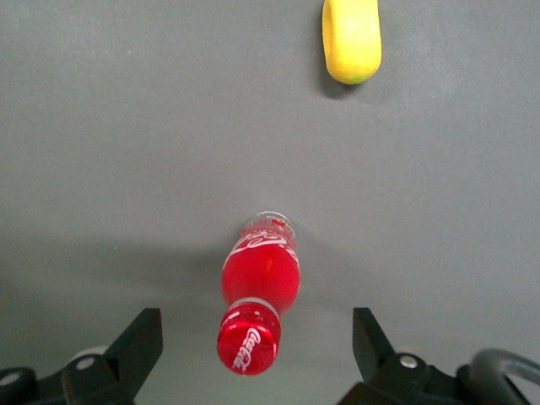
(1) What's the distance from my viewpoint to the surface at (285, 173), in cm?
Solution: 31.0 cm
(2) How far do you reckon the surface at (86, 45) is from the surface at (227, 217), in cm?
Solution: 20.4 cm
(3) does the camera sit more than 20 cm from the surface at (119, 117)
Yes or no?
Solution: yes
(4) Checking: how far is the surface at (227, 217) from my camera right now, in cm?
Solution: 31.7 cm
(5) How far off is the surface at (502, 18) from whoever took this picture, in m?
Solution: 0.287 m
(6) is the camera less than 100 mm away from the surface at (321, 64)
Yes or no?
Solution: no
